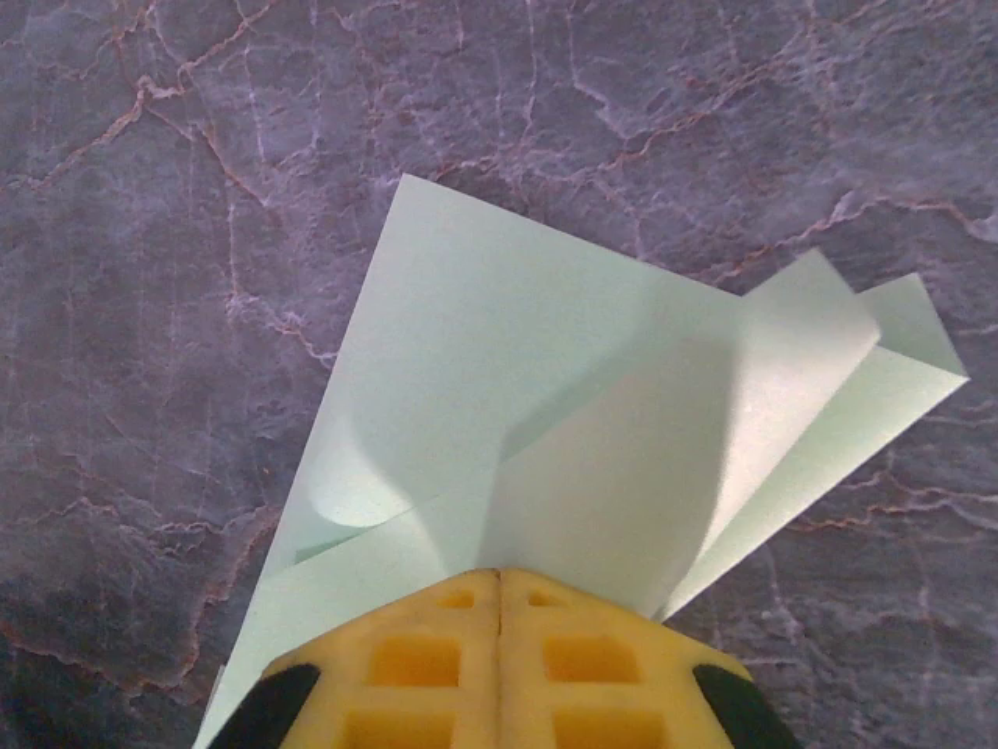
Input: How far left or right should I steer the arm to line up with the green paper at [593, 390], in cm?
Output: 1.2 right
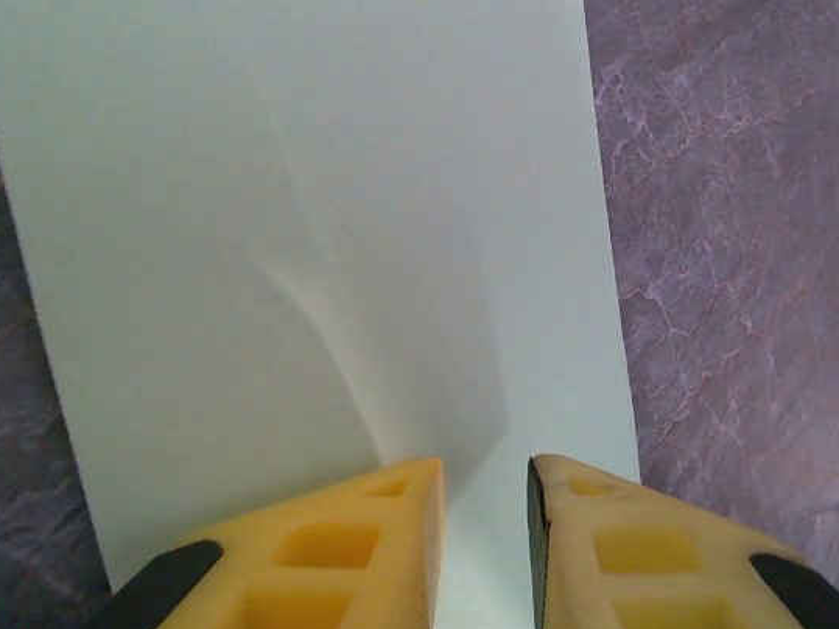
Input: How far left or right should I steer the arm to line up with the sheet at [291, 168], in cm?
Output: 2.5 left
